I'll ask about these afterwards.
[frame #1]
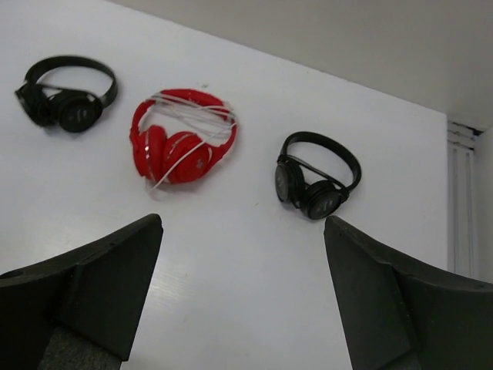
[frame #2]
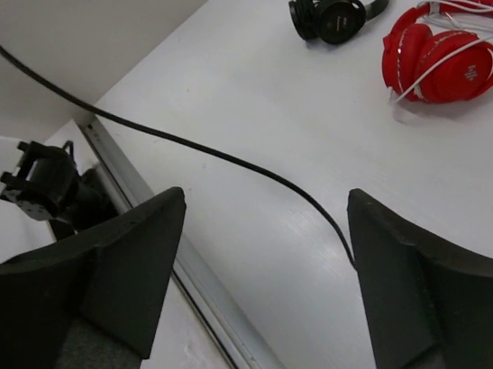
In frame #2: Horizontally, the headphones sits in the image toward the right.
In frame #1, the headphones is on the left.
